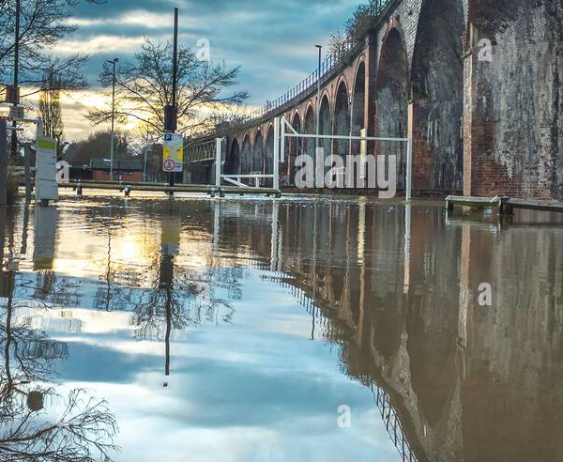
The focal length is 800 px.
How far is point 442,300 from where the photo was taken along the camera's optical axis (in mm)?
4067

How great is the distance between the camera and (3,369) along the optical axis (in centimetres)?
254

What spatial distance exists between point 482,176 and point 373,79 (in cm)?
1541

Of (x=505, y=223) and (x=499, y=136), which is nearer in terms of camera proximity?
(x=505, y=223)

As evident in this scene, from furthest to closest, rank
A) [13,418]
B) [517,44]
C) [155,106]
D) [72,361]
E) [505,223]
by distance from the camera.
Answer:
[155,106]
[517,44]
[505,223]
[72,361]
[13,418]

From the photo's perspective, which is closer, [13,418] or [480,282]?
[13,418]

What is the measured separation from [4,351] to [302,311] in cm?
140

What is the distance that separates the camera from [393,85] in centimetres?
3195

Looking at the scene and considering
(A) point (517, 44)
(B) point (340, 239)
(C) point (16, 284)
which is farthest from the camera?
(A) point (517, 44)

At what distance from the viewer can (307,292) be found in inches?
172

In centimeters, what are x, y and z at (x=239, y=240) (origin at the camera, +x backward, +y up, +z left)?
(-783, -9, 39)

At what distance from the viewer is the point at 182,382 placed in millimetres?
2403

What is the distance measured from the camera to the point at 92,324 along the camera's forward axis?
3.34 metres

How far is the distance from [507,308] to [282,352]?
140 cm

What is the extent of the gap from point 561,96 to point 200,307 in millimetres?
13974

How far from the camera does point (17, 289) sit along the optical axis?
13.9 feet

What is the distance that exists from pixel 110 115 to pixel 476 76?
1111 inches

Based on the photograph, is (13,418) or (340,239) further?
(340,239)

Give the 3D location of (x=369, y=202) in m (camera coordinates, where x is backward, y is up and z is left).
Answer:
(-22.50, 0.81, -2.50)

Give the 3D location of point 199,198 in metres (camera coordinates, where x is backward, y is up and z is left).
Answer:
(-23.69, 0.96, 2.36)

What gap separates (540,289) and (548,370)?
1.94m

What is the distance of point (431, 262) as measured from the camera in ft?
19.6

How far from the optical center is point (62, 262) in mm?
5628
